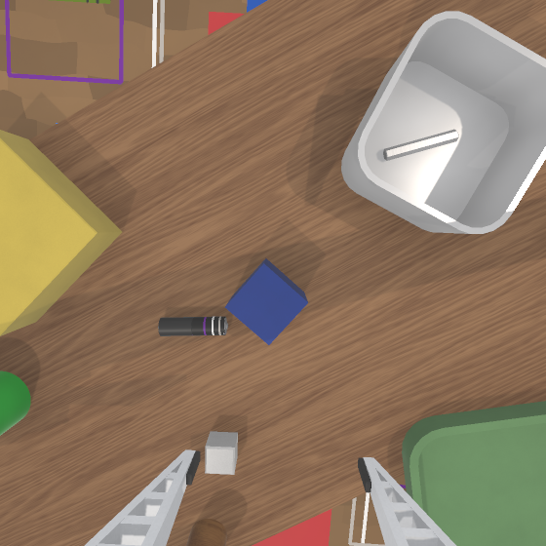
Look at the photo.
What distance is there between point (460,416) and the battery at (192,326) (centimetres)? approx 22.0cm
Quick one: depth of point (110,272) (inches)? I'd estimate 11.1in.
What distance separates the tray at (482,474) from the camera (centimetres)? Depth: 29.7cm.
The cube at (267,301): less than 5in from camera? no
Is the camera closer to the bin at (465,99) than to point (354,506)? yes
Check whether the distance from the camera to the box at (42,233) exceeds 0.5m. no
